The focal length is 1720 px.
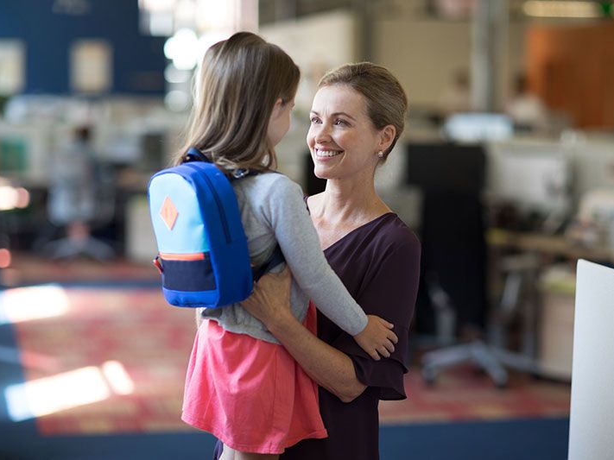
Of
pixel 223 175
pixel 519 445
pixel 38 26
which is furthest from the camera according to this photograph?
pixel 38 26

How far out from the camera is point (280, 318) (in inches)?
109

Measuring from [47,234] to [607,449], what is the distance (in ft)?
53.9

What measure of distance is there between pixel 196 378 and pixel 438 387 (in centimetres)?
685

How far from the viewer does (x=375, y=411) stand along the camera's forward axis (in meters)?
3.05

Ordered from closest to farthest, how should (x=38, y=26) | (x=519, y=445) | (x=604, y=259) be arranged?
(x=519, y=445) → (x=604, y=259) → (x=38, y=26)

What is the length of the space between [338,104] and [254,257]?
1.06 feet

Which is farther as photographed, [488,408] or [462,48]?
[462,48]

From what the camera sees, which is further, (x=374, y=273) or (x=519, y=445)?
(x=519, y=445)

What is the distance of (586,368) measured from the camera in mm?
3239

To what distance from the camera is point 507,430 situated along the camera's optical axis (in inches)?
328

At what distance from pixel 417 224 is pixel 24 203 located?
913cm

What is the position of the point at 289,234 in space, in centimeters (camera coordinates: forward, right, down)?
(272, -3, 1)

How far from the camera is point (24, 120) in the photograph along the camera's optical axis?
1998 cm

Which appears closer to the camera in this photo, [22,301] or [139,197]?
[22,301]

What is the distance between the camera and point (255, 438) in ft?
9.23

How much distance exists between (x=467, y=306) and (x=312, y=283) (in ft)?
22.4

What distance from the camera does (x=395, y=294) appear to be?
9.62ft

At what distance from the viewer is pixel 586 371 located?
3.24m

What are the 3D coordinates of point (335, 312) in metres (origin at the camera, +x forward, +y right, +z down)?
(2.78, 0.05, 0.13)

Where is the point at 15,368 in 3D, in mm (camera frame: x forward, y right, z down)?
(10147, -1723, 821)

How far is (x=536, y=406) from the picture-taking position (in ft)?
29.7

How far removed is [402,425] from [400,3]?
71.7ft
